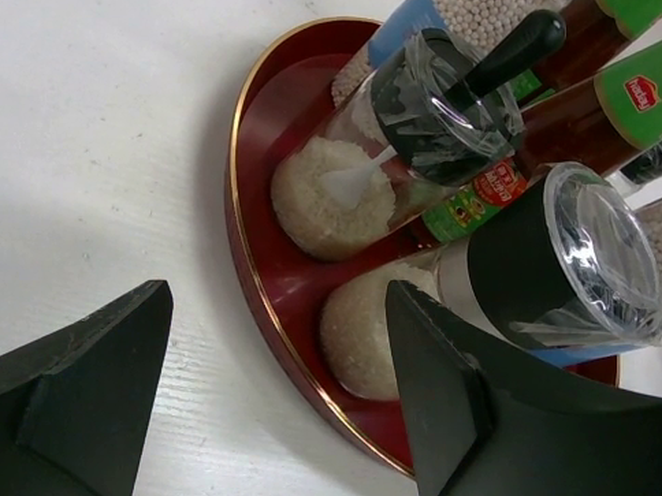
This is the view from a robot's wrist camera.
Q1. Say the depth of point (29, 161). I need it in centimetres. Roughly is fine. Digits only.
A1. 21

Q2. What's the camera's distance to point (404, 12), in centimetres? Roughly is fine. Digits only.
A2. 28

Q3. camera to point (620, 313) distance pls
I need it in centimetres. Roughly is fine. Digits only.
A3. 17

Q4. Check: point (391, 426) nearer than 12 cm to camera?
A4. no

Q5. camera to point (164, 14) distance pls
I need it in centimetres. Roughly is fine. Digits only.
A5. 29

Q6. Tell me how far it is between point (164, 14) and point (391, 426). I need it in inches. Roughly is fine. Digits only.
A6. 10

